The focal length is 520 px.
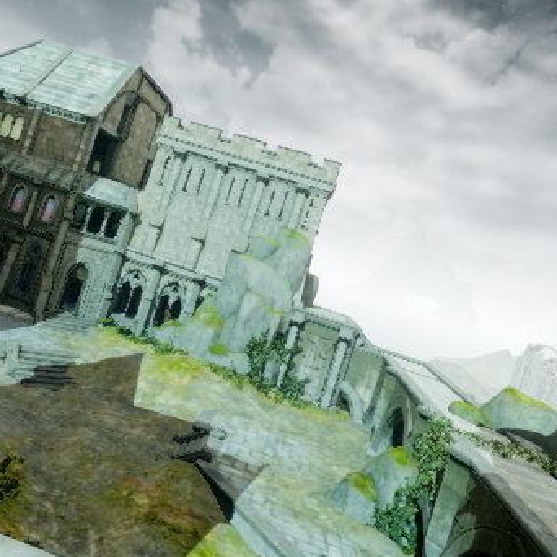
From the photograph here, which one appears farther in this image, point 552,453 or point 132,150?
point 132,150

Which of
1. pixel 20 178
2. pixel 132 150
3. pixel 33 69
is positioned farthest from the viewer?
pixel 132 150

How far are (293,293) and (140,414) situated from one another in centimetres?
1464

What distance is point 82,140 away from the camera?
3615 centimetres

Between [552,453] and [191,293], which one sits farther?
[191,293]

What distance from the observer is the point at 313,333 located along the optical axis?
124 feet

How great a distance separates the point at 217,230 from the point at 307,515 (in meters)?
22.0

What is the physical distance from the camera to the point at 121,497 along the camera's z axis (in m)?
19.9

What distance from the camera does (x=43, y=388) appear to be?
88.0 feet

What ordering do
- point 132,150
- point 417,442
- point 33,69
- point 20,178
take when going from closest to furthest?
point 417,442, point 20,178, point 33,69, point 132,150

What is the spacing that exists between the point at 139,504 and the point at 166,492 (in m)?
1.48

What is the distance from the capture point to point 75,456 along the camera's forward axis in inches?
865

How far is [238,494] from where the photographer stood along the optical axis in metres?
21.0

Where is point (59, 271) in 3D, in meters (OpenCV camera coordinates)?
(-15.78, -0.64, 35.96)

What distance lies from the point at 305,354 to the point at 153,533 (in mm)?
20599

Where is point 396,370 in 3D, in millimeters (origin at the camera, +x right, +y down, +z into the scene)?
(6689, 5174, 32054)

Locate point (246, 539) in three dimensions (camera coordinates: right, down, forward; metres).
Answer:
(-1.29, 9.21, 19.64)

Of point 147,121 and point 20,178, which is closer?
point 20,178

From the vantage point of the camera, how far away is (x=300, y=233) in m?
38.2

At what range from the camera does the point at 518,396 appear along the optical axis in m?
25.1

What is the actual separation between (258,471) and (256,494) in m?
2.21

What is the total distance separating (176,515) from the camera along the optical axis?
1972 cm

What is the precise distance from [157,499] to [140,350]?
14.8 meters
